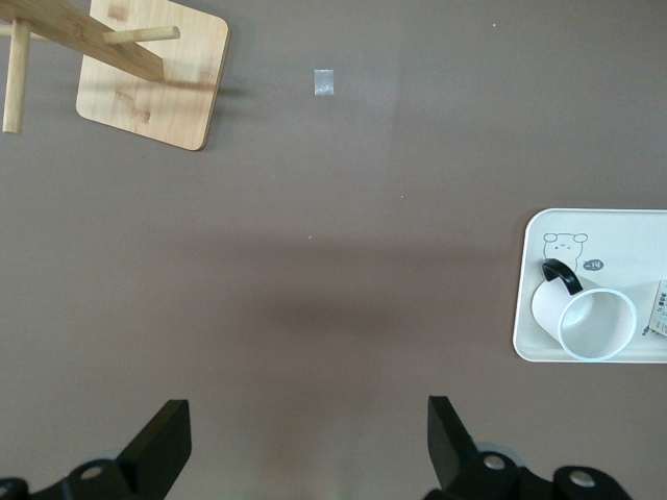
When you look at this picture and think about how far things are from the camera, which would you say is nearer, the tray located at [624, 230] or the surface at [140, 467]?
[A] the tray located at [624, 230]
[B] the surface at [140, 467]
[B]
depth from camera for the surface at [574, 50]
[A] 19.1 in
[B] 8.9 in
[A]
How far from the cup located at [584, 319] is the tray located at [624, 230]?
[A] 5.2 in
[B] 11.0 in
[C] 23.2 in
[A]
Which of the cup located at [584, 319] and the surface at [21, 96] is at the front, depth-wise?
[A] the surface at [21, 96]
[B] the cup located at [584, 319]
[A]
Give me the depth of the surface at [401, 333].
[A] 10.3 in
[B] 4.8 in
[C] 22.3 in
[C]
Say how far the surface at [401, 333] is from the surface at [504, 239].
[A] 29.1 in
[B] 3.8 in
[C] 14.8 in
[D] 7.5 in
[D]
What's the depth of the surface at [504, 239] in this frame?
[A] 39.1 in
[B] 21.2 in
[B]
